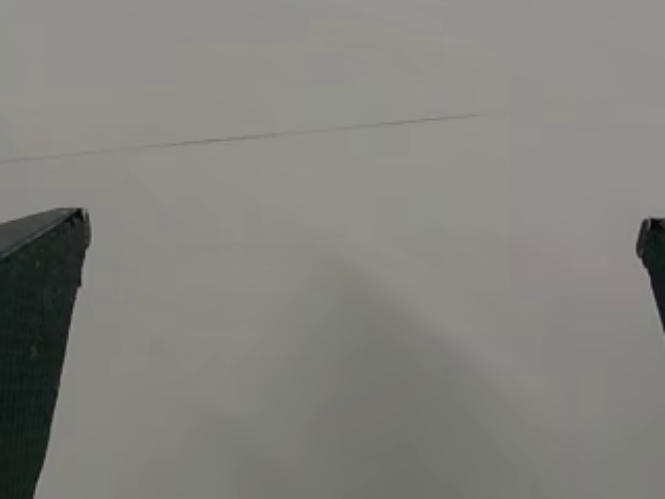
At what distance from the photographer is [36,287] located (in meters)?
0.09

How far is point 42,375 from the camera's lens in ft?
0.29

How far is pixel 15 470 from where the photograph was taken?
7.8 cm

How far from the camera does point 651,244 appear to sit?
10.3 cm

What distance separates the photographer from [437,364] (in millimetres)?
155

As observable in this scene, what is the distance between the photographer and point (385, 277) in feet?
0.58

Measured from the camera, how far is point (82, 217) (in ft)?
0.33
